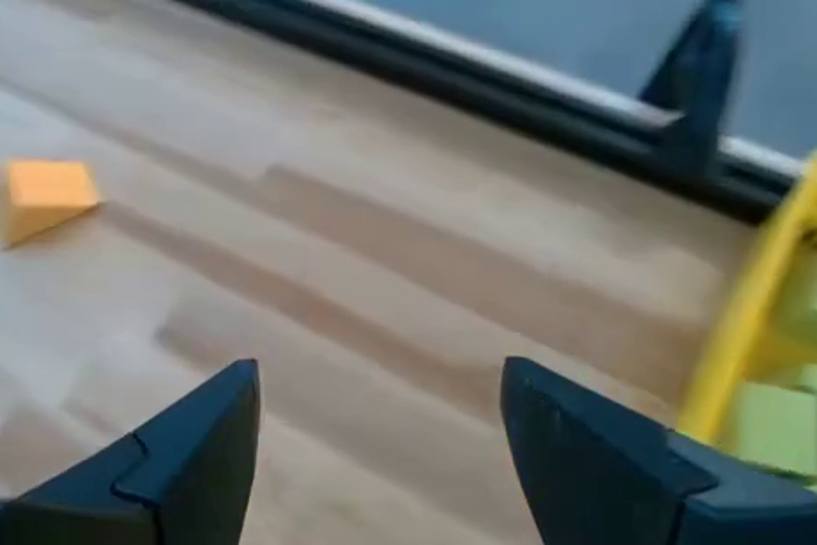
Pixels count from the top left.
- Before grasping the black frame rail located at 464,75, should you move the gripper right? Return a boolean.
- True
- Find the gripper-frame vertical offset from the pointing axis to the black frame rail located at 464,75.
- Up 5.4 cm.
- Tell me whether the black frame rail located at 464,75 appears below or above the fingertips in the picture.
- Above.
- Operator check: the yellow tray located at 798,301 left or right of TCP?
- Right.
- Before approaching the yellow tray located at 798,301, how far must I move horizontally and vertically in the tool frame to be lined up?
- Right 18.8 cm; down 3.5 cm.
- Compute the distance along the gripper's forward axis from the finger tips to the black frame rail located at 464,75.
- 22.1 cm.
